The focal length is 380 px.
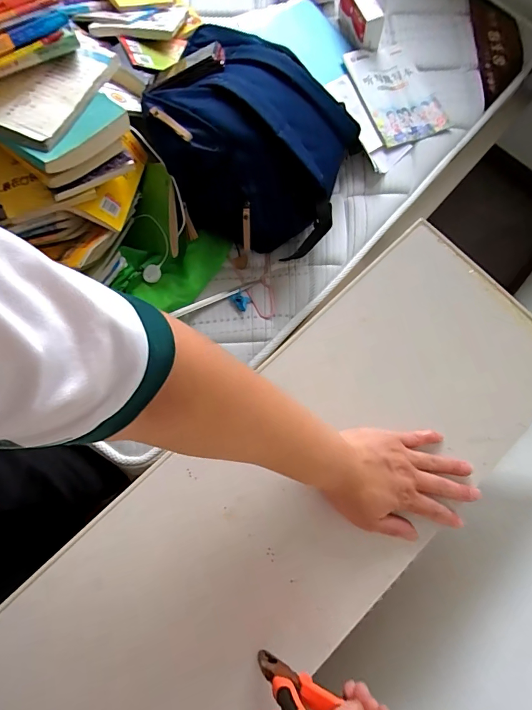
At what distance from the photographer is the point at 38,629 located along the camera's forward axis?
1.252 ft

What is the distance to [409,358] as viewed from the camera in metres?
0.468

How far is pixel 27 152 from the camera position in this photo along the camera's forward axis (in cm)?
57.6

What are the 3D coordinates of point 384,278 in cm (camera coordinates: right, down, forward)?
(14.6, -9.4, 47.2)

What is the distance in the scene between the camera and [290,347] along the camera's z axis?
0.447 metres

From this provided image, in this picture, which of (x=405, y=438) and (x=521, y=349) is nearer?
(x=405, y=438)

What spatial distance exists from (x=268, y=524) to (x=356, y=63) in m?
1.063

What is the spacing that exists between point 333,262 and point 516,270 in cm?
76.9

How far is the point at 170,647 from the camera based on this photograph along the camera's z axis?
15.20 inches

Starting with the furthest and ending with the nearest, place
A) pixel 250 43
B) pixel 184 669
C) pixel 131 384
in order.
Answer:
pixel 250 43, pixel 184 669, pixel 131 384

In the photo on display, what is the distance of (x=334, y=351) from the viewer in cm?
45.8

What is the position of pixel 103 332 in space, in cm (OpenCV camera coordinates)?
(-7.3, -1.0, 17.1)

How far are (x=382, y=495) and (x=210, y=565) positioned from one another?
0.190 metres

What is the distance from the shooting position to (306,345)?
17.75 inches

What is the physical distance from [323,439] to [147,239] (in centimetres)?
61.5

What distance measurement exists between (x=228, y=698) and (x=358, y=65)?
1.212 meters

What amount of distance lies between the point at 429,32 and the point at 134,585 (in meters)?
1.361

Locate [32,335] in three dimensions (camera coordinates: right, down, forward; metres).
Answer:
(-0.090, -0.007, 0.148)

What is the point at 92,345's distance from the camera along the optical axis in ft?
0.558

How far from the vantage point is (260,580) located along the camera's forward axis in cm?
39.3

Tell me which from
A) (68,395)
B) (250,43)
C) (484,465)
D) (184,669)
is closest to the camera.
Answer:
(68,395)

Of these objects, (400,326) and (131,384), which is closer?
(131,384)

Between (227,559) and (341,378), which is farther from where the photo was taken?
(341,378)
